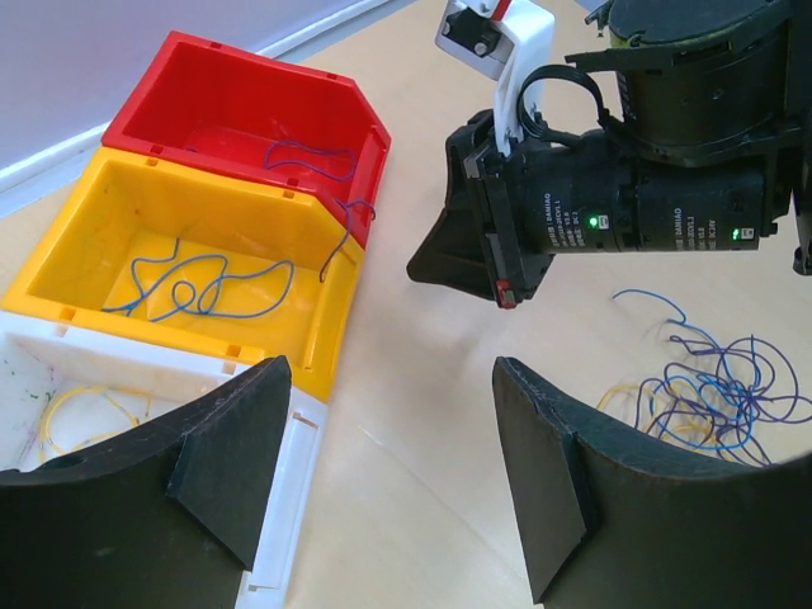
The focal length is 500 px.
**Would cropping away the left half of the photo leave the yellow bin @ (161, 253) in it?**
No.

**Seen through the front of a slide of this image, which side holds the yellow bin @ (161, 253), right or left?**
Left.

